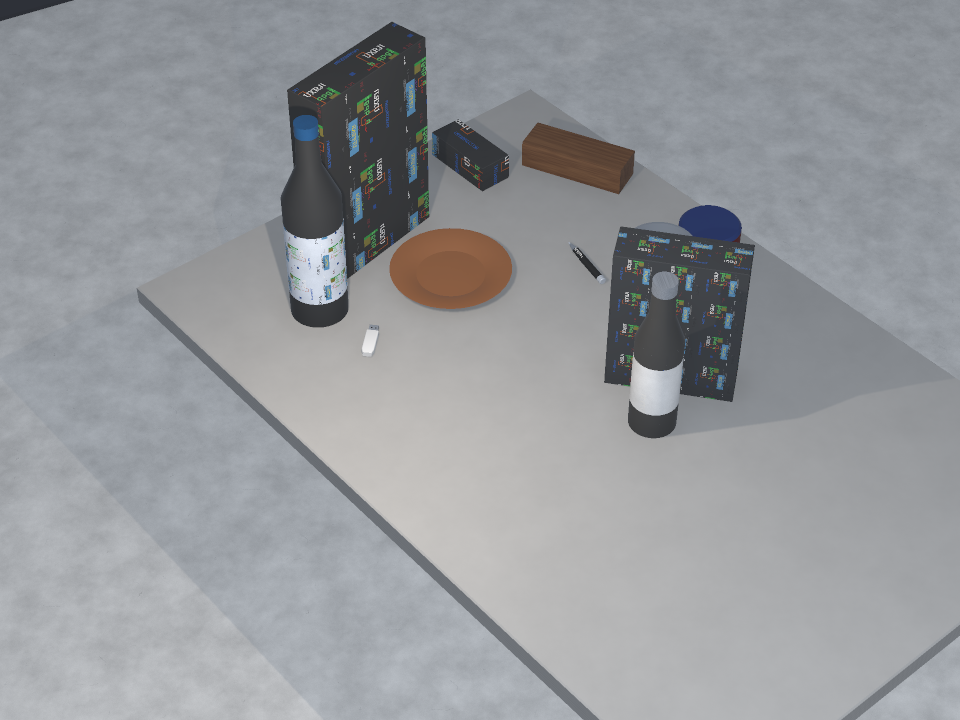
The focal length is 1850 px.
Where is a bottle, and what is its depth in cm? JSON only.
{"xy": [314, 234], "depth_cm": 229.0}
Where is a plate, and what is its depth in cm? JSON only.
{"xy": [450, 268], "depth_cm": 247.8}
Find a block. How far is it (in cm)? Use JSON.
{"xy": [578, 158], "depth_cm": 259.1}
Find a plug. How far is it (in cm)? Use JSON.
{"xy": [370, 340], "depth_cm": 236.8}
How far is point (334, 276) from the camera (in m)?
2.350
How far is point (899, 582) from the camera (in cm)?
209.5
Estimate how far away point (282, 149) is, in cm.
366.4
